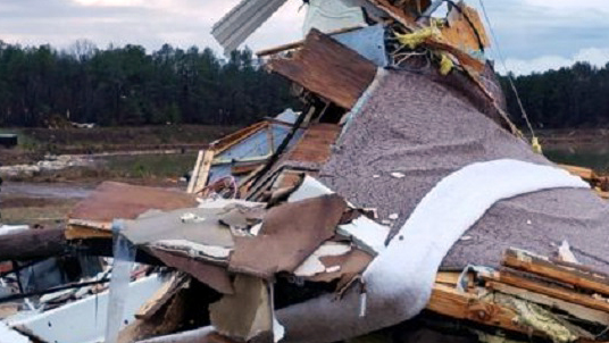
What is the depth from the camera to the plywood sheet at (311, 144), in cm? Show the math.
Opposite edges: (283, 157), (340, 127)
Real span across the line of sight ≈ 42.5 cm
Span in pixels = √((340 - 283)² + (157 - 127)²) = 64 px
Focal length ≈ 890 px
Distance from the camera = focal length × real span / span in pixels = 890 × 42.5 / 64 = 591.0 cm
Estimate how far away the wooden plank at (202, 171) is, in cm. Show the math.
Opposite edges: (205, 149), (195, 193)
Real span across the line of sight ≈ 37.5 cm
Span in pixels = √((205 - 195)² + (193 - 149)²) = 45 px
Distance from the camera = focal length × real span / span in pixels = 890 × 37.5 / 45 = 741.7 cm
